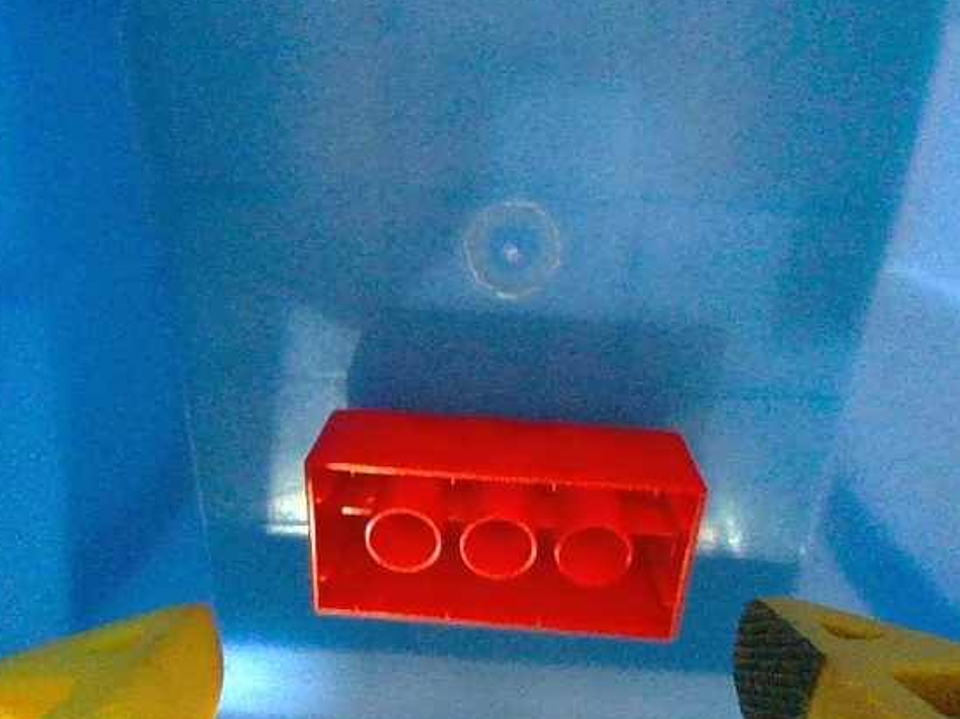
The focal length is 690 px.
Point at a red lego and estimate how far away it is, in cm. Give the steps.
Location: (450, 519)
Endpoints: (310, 508), (696, 538)
Size in the image = √((696 - 310)² + (538 - 508)²) = 387 px
True size ≈ 6.5 cm
Distance = focal length · true size / size in the image = 690 · 6.5 / 387 = 11.6 cm
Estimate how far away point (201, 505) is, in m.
0.143
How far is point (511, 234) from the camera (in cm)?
11.7
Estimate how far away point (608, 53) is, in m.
0.106
